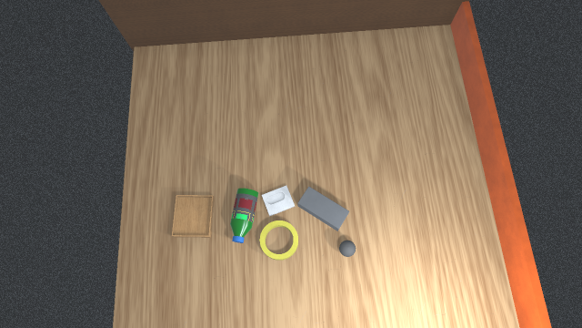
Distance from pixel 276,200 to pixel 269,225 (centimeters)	8 centimeters
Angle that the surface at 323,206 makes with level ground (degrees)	0 deg
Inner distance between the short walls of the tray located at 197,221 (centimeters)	11 centimeters
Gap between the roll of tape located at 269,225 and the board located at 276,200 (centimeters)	2 centimeters
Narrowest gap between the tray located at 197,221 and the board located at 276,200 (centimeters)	13 centimeters
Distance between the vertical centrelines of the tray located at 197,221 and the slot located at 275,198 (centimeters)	23 centimeters
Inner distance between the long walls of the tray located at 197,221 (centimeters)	10 centimeters
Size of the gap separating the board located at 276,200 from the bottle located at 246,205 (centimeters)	1 centimeter
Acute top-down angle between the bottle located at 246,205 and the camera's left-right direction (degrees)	81 deg
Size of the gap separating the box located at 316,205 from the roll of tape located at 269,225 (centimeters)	6 centimeters
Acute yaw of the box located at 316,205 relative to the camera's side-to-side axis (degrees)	33 deg
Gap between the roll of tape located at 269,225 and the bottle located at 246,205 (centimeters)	3 centimeters
